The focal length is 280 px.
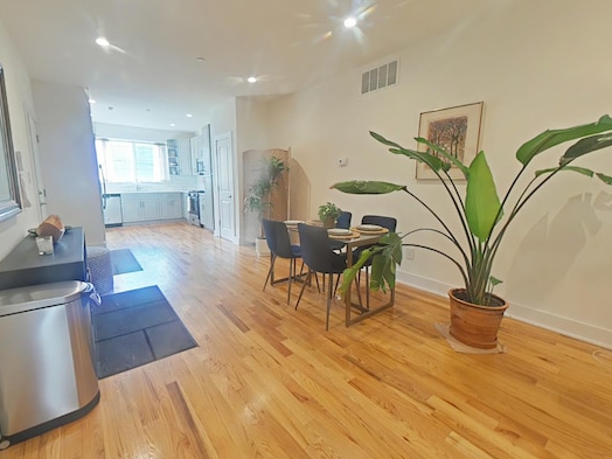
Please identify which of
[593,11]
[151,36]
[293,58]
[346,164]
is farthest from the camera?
[346,164]

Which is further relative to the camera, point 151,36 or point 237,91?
point 237,91

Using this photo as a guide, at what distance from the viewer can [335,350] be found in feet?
7.35

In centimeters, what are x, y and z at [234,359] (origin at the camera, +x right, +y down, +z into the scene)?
(-54, 96, 209)

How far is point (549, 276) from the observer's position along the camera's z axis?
8.70 feet

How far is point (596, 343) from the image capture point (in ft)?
8.10

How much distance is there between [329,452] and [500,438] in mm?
898

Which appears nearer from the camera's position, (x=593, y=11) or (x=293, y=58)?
(x=593, y=11)

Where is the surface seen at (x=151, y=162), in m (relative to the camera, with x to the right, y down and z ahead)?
(-4.67, -2.01, 8.15)

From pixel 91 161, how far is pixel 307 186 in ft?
12.0

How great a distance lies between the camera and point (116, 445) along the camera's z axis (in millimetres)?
1389

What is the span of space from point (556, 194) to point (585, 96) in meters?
0.78

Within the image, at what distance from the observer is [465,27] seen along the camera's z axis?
9.42ft

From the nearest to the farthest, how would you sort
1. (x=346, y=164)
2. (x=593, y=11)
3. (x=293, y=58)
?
(x=593, y=11) < (x=293, y=58) < (x=346, y=164)

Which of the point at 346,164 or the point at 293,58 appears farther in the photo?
the point at 346,164

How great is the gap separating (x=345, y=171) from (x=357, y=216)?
70 cm

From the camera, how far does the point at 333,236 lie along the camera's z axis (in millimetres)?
2604

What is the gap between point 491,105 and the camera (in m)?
2.82

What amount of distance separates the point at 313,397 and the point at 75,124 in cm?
527

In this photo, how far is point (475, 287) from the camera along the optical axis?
2362 millimetres

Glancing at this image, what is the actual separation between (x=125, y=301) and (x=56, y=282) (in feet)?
4.93

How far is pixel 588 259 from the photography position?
2.47m

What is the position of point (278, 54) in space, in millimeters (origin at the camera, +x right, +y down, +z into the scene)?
(-342, -2099, 3323)
